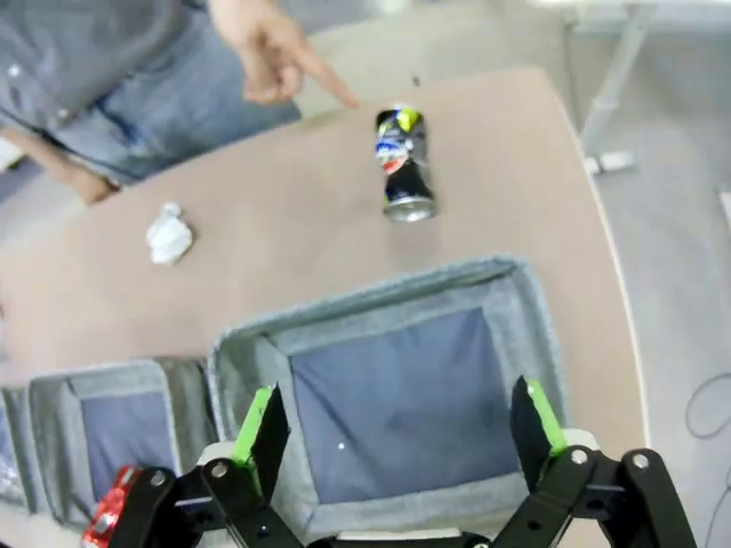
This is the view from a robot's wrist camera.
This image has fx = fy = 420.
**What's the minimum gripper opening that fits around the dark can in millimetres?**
47 mm

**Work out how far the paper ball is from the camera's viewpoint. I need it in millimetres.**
447 mm

